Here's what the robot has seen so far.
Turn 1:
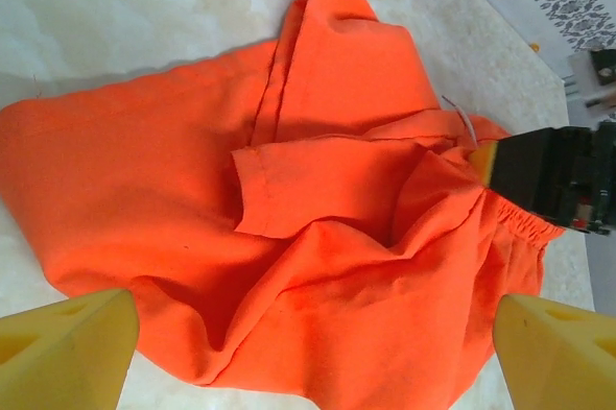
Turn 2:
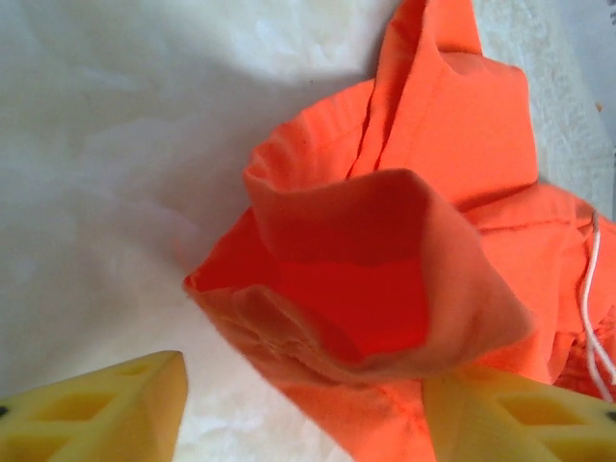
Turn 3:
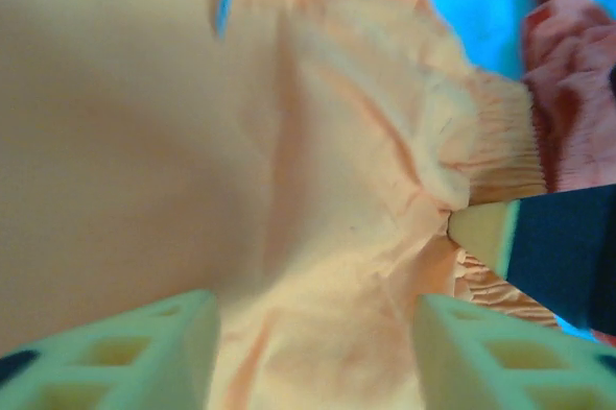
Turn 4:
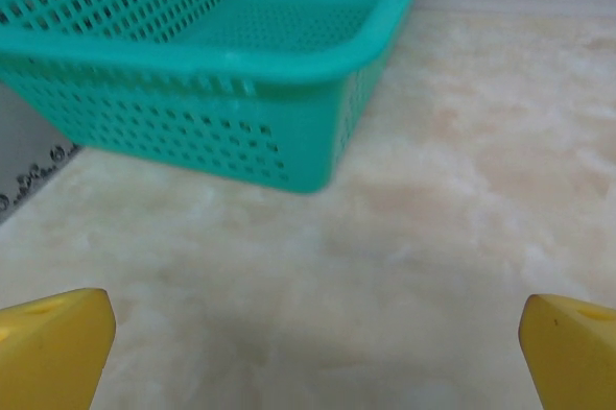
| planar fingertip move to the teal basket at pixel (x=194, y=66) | 0.044 m left; 0.038 m up |
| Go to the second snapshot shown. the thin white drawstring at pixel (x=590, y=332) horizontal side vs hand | right |
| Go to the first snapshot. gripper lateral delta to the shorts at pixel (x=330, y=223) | 0.008 m right |
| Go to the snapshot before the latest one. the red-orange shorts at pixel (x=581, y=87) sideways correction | 0.194 m right |
